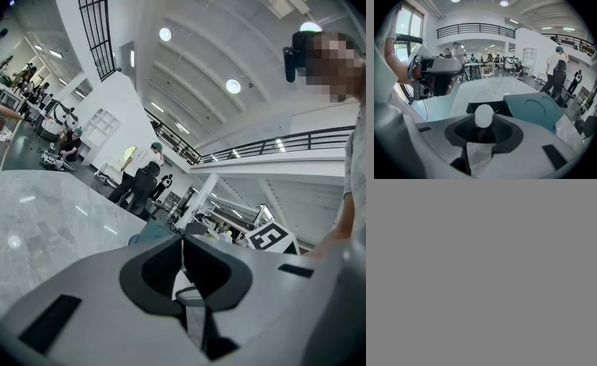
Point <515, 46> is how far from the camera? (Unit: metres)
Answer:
about 3.256 m
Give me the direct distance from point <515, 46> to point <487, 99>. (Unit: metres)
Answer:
about 5.218 m
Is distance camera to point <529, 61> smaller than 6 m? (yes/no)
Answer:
yes
